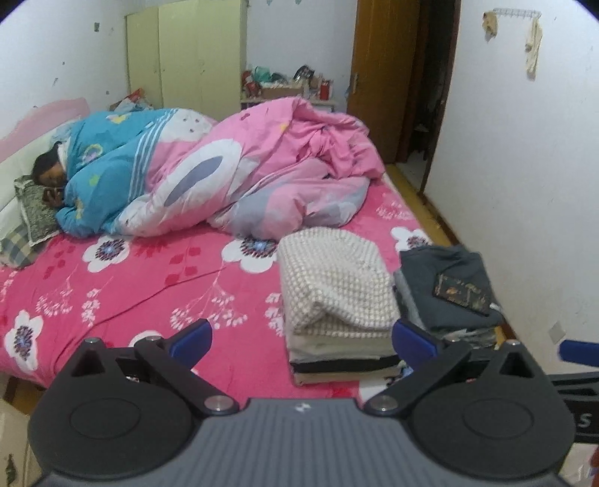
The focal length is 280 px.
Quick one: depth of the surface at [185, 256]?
871 millimetres.
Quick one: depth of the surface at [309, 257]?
545 millimetres.
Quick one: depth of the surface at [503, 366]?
71 millimetres.
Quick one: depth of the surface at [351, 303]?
506 millimetres.
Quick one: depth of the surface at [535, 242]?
1041 millimetres.
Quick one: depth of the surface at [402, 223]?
1077 millimetres.
